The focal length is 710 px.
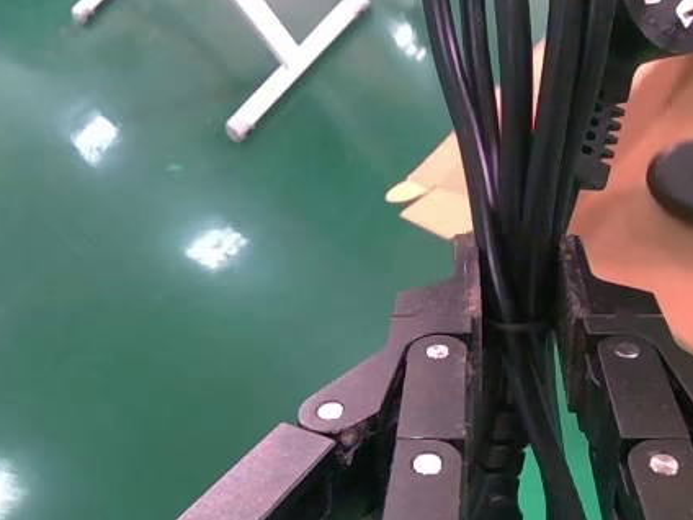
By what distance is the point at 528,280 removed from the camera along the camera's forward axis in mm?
145

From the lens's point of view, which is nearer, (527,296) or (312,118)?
(527,296)

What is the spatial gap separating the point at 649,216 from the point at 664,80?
0.11 metres

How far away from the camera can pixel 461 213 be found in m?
0.58

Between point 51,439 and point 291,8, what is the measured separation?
1.18 meters

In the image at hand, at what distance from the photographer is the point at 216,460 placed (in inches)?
57.09

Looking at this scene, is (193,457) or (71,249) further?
(71,249)

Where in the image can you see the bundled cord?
(523, 66)

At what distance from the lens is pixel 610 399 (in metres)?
0.10

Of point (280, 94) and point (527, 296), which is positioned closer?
point (527, 296)

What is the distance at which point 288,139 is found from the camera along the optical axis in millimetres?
1717

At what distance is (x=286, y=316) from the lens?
1.52 m

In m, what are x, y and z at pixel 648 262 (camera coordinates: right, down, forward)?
(0.218, 0.002, 0.487)

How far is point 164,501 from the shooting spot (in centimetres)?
146.2

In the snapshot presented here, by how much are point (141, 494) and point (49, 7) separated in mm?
1593

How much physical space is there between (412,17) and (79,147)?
938 millimetres

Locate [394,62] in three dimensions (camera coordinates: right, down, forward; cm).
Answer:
(11.9, -47.0, 170.1)

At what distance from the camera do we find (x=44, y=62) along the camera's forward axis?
7.336ft
